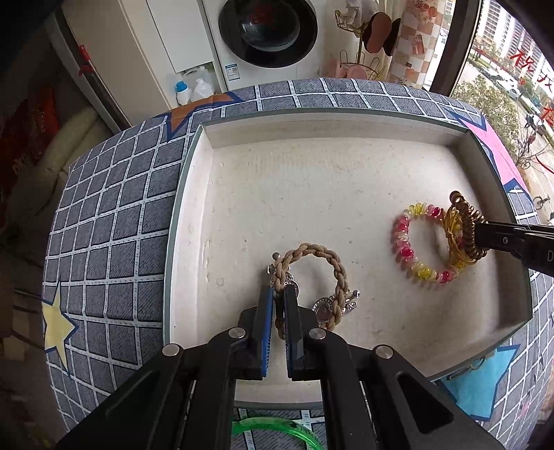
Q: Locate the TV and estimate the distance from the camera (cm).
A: not in this picture
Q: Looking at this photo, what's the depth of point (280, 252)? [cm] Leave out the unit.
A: 15
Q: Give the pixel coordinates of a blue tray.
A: no blue tray in this image
